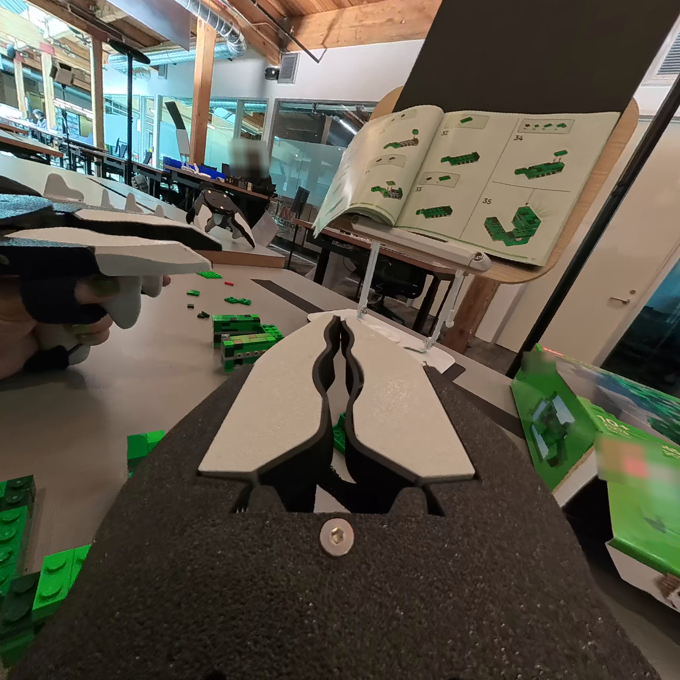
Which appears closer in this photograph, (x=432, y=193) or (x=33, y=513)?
(x=33, y=513)

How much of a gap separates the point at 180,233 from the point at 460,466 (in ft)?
0.73

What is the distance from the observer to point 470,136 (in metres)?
0.38

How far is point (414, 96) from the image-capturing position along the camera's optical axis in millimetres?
428

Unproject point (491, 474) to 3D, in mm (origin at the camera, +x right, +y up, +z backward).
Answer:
(34, -30, -63)

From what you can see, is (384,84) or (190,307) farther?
(384,84)

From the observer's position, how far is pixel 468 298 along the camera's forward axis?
2334 millimetres

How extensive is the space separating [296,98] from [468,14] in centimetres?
570.3

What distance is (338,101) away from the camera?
4316mm

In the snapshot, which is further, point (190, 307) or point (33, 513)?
point (190, 307)

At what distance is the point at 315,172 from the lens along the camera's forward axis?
16.032 ft

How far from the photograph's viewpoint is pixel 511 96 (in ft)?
1.18

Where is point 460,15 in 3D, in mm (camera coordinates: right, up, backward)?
(171, 462, -407)

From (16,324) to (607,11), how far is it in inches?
24.85

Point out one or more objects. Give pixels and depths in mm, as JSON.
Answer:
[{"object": "door handle", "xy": [622, 300], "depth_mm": 2796}, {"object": "silver duct", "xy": [217, 22], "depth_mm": 3714}]

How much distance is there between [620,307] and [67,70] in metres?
8.28

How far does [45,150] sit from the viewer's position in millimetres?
1874

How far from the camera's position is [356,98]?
4127mm
